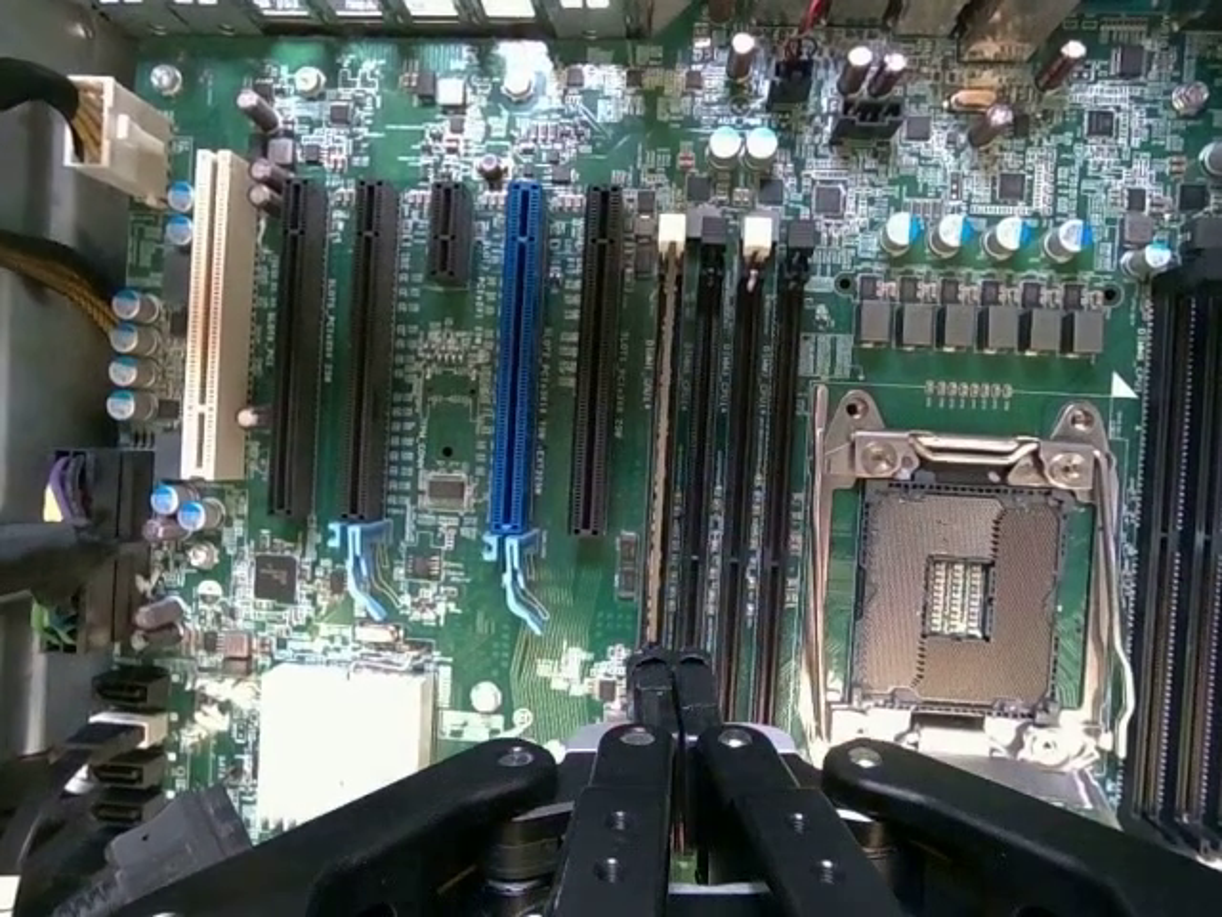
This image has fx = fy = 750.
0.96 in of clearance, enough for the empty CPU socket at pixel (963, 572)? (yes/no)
No.
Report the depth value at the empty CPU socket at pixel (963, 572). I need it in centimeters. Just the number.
19.1
